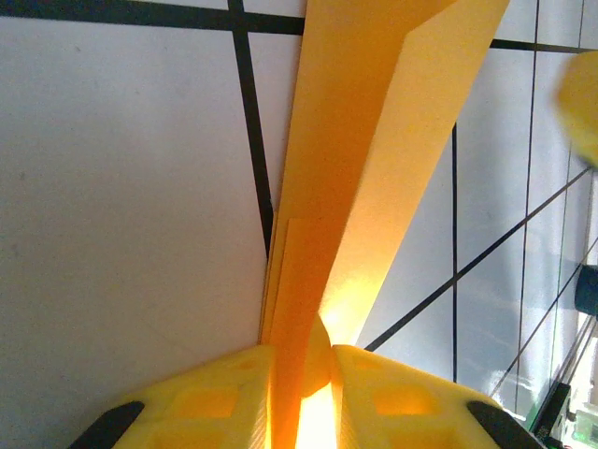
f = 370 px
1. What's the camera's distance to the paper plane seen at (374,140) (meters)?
0.088 m
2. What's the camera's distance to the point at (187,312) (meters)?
0.078 m
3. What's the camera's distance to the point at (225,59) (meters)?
0.076 m
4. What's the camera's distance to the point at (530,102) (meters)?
0.209 m
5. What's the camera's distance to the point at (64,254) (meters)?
0.061 m
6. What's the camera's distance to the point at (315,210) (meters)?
0.090 m
